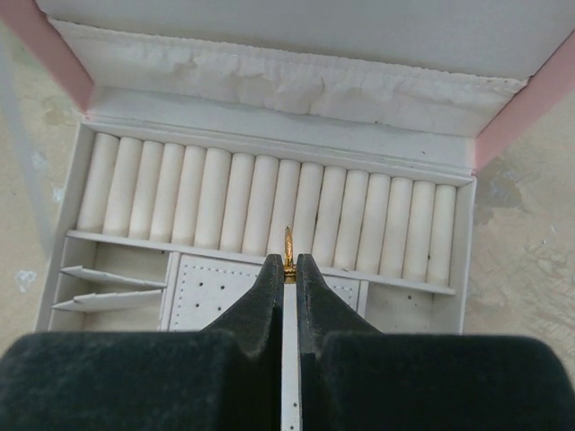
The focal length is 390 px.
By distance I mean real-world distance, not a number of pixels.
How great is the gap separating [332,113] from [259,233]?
0.08m

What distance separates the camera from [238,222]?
22.7 centimetres

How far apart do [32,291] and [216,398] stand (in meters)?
0.32

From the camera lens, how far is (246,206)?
22.9 centimetres

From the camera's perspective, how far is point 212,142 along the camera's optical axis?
22.5 cm

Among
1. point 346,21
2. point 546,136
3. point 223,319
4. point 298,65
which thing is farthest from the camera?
point 546,136

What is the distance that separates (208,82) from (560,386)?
0.641 feet

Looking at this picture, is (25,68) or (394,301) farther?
(25,68)

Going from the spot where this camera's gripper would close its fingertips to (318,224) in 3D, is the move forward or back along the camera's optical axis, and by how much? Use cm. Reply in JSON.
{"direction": "forward", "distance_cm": 7.7}

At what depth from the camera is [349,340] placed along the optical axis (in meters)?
0.03

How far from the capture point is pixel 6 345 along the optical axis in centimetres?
28.7

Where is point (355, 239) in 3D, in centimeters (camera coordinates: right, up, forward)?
(3.9, -1.4, 22.4)

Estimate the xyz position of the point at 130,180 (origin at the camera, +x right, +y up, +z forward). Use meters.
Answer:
(-0.092, 0.020, 0.230)

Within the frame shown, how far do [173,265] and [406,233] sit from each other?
133 mm

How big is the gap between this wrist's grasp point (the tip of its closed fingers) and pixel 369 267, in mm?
85

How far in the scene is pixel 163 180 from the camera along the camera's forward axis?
23.0 centimetres

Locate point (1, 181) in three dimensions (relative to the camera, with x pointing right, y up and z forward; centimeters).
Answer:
(-22.0, 2.6, 30.1)

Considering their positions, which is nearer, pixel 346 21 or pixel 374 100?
pixel 346 21

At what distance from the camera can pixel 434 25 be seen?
0.15m

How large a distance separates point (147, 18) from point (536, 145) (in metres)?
0.29

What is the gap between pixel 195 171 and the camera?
0.756 ft

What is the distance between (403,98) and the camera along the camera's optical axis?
0.615 ft

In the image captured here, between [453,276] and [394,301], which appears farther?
[394,301]

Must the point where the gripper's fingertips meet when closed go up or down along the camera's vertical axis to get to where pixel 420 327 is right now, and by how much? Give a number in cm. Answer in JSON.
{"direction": "down", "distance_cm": 5.2}

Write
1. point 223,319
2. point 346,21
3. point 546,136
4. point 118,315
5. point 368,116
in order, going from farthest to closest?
point 546,136
point 118,315
point 368,116
point 346,21
point 223,319

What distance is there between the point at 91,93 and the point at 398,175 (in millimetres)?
181

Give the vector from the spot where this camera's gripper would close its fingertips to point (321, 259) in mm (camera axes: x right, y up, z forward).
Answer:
(18, -8, 73)
